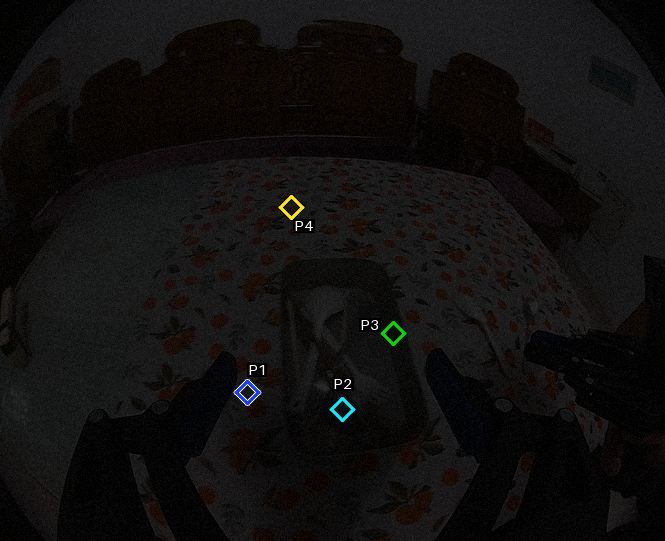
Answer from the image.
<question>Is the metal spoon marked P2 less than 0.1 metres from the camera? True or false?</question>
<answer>False.</answer>
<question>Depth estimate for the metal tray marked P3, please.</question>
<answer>0.277 metres.</answer>
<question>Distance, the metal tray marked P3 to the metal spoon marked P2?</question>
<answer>0.101 metres.</answer>
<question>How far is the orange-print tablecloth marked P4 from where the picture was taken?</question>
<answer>0.455 metres.</answer>
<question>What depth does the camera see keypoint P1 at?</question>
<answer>0.239 metres.</answer>
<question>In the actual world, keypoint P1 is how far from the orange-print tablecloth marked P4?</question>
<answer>0.333 metres.</answer>
